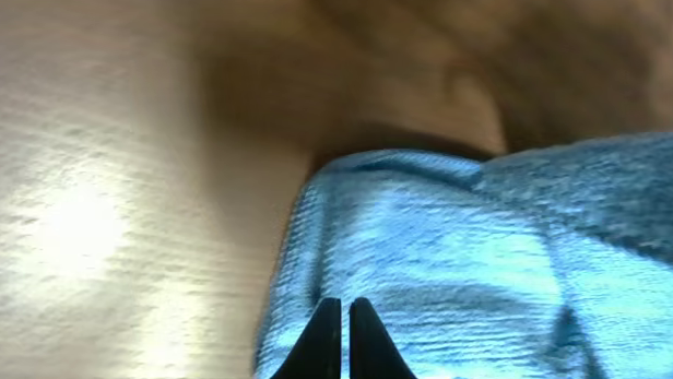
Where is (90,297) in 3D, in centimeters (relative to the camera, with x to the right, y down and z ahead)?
(-8.5, 3.7, 12.3)

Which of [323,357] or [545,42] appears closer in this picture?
[323,357]

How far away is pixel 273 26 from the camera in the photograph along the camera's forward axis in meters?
0.114

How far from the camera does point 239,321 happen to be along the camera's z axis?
0.476ft

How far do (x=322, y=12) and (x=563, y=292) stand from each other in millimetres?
134

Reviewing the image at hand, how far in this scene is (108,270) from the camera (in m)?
0.122

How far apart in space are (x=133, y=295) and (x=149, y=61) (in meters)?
0.081

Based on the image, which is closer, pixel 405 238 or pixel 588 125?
pixel 405 238

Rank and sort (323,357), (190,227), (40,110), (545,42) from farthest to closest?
(545,42) → (190,227) → (40,110) → (323,357)

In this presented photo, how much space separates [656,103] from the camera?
0.607ft

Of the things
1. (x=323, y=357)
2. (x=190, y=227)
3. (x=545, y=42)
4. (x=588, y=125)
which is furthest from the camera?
(x=588, y=125)

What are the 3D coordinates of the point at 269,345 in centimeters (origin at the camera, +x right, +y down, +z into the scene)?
(-2.7, 6.4, 14.4)

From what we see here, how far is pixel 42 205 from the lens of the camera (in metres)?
0.109

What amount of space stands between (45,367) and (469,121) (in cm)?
18.5

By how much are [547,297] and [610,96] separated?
0.111 metres

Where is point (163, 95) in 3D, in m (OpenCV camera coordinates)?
(-0.054, -0.029, 0.110)

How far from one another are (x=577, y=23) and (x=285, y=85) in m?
0.132

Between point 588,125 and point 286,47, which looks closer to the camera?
point 286,47

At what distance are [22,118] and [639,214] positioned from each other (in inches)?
7.74

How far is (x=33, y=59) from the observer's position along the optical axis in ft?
0.320

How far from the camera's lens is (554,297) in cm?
13.3

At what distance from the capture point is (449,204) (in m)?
0.133

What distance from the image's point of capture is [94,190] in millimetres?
113
